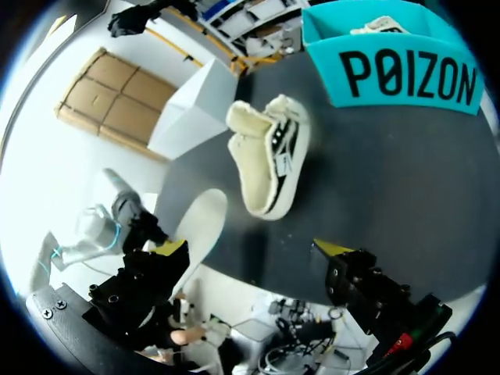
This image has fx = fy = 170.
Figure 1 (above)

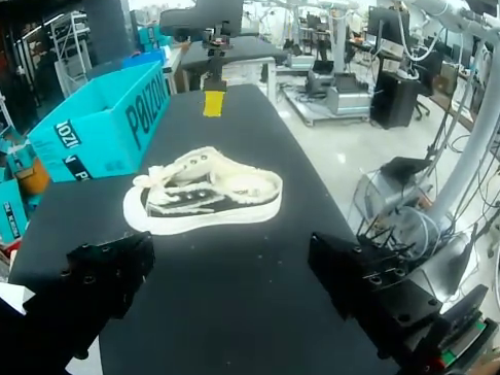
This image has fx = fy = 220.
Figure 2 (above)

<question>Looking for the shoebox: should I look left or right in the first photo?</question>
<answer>Right.</answer>
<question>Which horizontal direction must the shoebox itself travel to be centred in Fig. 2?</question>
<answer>Right.</answer>
